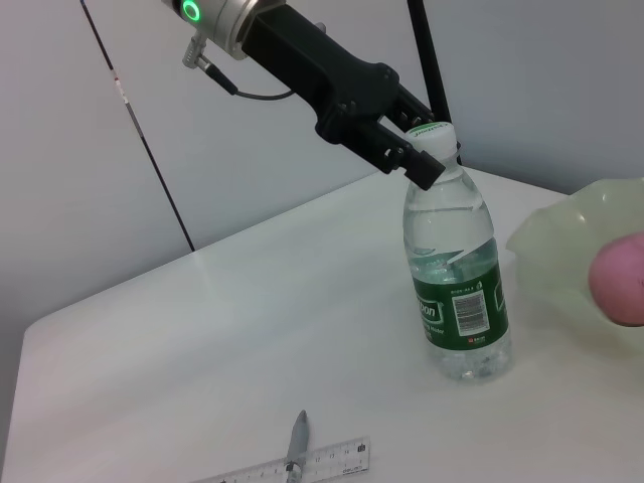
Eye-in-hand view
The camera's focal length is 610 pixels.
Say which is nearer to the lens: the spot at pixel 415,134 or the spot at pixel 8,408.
spot at pixel 415,134
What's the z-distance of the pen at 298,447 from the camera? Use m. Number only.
0.410
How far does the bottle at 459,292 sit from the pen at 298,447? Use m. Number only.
0.149
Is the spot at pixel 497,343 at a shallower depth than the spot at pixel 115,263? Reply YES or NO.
YES
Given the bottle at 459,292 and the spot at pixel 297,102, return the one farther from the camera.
spot at pixel 297,102
